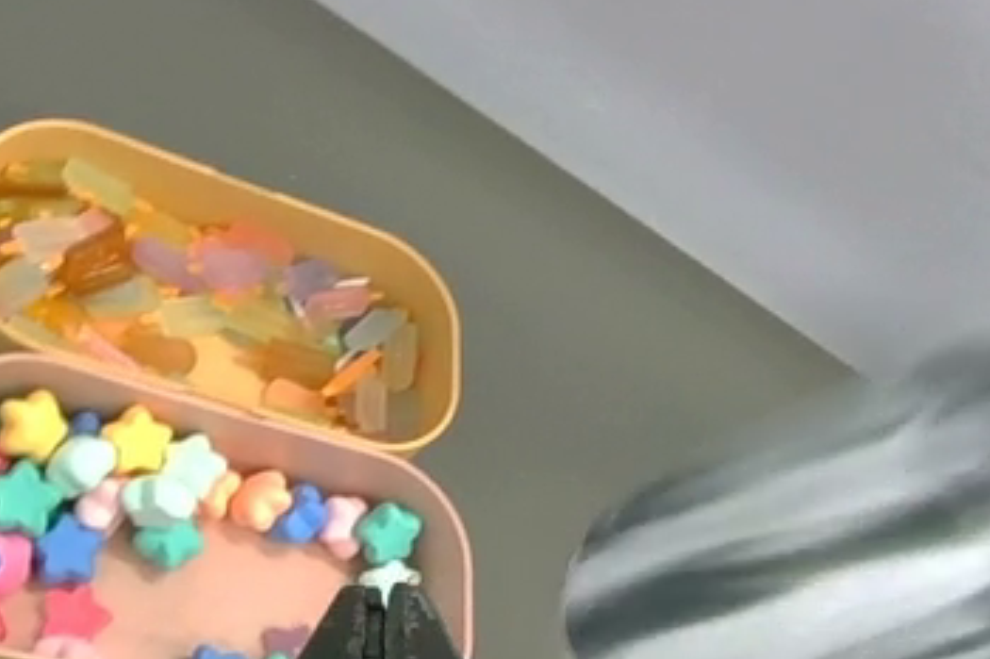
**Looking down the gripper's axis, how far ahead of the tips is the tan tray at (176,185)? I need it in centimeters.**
27.4

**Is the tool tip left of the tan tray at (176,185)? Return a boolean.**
false

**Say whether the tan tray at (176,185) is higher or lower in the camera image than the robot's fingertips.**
higher

